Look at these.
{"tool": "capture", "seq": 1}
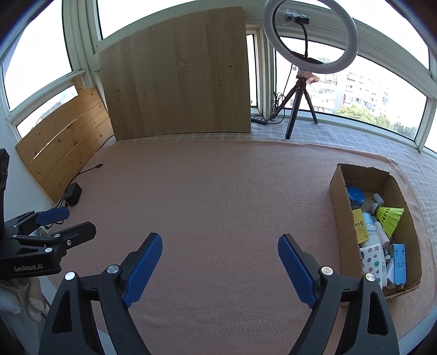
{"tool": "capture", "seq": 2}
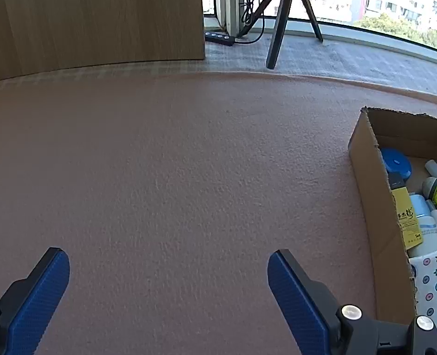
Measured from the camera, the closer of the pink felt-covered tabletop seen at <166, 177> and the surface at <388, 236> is the surface at <388, 236>.
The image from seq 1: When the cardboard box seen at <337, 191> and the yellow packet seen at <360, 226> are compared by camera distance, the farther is the cardboard box.
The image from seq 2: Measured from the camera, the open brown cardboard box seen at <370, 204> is 0.258 m away.
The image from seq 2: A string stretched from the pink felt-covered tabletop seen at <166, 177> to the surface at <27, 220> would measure 0.163 m.
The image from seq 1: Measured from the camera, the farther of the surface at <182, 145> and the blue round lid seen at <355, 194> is the surface at <182, 145>.
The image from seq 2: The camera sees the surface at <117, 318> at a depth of 0.207 m.
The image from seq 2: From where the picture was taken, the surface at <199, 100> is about 0.386 m away.
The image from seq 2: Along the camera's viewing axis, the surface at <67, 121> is 0.363 m out.
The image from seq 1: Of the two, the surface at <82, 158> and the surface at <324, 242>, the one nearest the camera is the surface at <324, 242>.
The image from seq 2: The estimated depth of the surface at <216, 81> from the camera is 0.417 m.
